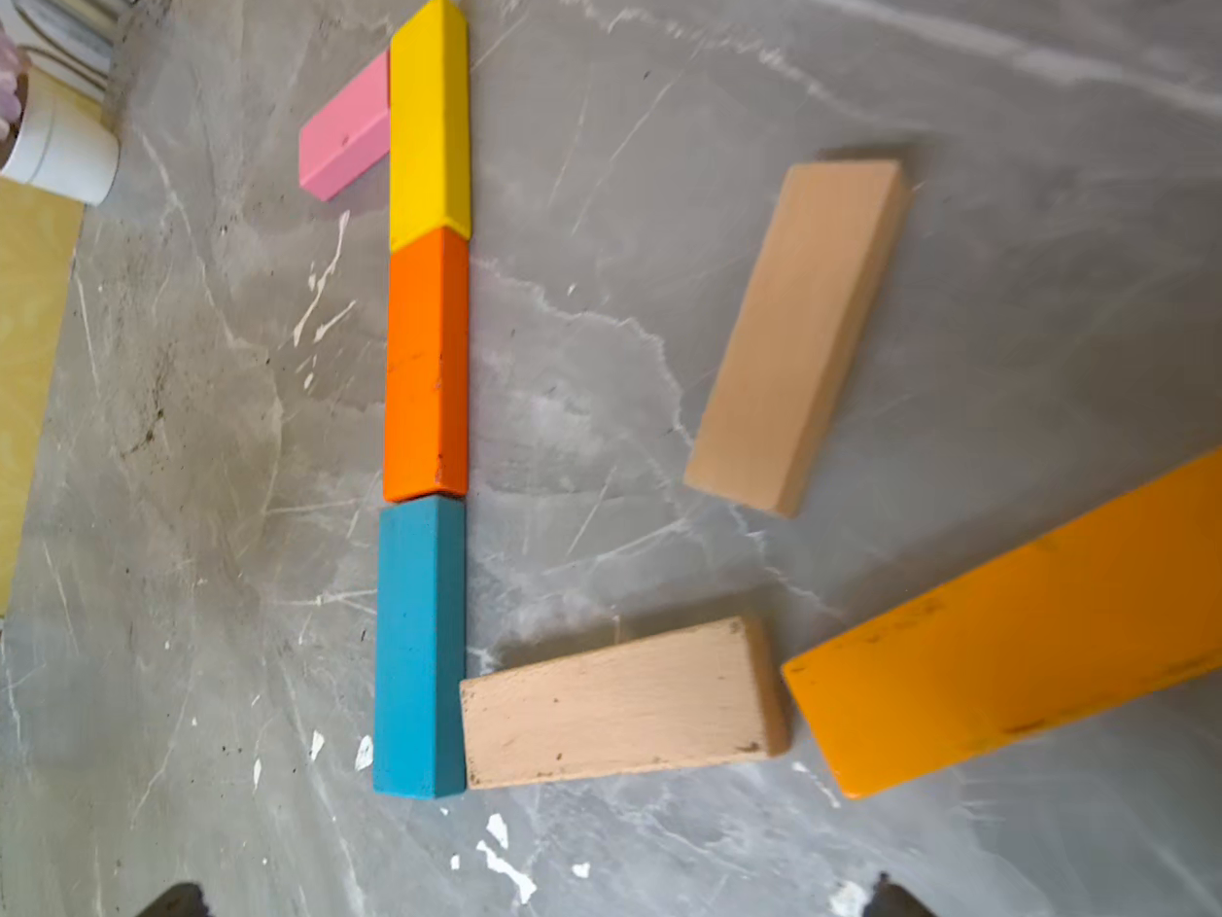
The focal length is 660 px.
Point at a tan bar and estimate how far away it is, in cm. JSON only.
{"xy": [799, 335], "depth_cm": 15.3}
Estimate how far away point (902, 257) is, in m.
0.156
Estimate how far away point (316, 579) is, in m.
0.277
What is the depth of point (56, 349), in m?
0.523
